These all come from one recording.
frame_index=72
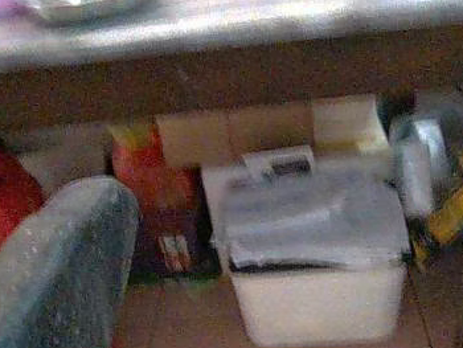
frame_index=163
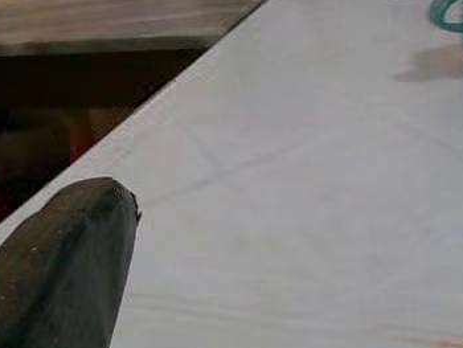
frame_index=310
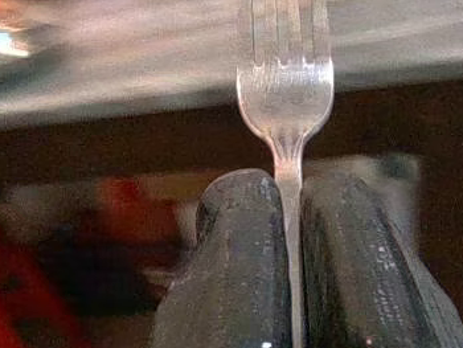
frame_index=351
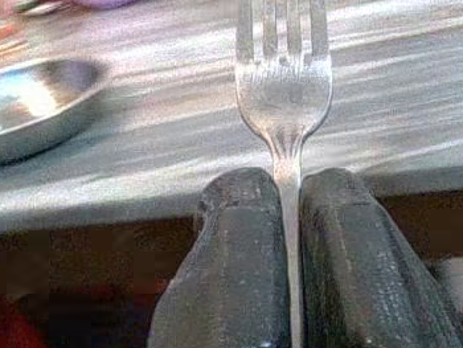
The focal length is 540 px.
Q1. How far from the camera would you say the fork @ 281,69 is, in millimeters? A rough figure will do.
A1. 122 mm

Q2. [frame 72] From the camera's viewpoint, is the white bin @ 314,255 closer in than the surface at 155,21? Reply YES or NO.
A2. NO

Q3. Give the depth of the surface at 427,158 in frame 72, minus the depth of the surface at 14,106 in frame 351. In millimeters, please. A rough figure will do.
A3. 606 mm

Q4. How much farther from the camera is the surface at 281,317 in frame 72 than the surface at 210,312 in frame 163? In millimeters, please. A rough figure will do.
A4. 815 mm

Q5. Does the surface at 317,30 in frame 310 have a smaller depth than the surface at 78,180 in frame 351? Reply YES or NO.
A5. YES

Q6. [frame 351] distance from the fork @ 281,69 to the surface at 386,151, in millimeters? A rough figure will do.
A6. 170 mm

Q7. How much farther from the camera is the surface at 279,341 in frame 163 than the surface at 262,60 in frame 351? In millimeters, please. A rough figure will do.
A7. 38 mm

